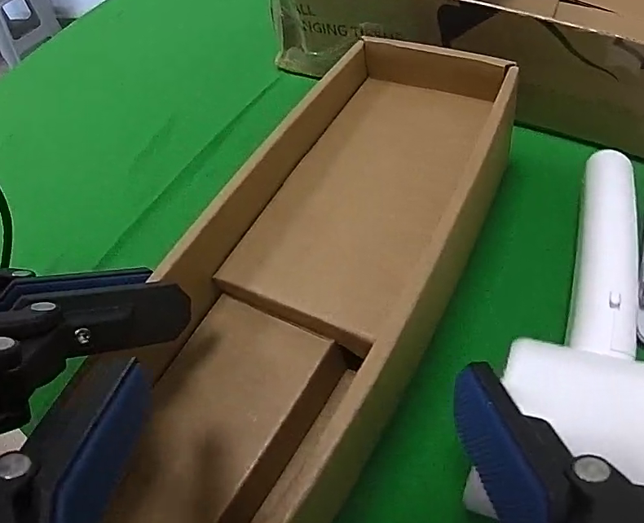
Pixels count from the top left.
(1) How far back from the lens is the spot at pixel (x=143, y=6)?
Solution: 47.7 centimeters
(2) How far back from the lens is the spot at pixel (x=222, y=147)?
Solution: 28.2 centimeters
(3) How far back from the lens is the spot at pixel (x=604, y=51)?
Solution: 18.5 centimeters
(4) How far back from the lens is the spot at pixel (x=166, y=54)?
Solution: 38.0 centimeters
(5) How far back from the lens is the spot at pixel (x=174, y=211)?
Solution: 25.7 centimeters
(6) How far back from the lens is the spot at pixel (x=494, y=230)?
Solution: 21.3 centimeters
